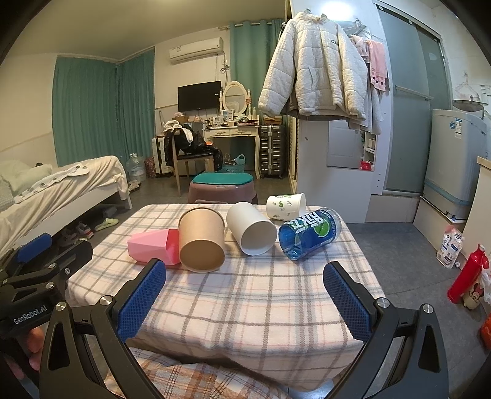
Does the brown paper cup at column 202, row 226 measure wider than 0.05 m?
yep
Is the white cup at column 254, row 233 narrow enough to fit between the fingers when they open to 0.047 m?
nope
As the camera sees it, how much left or right, up or down, and forward or back does the brown paper cup at column 202, row 226 need to travel to get to the white cup at column 254, row 233? Measure in metres. Count left and up and forward as positive.
(-0.084, -0.014, 0.029)
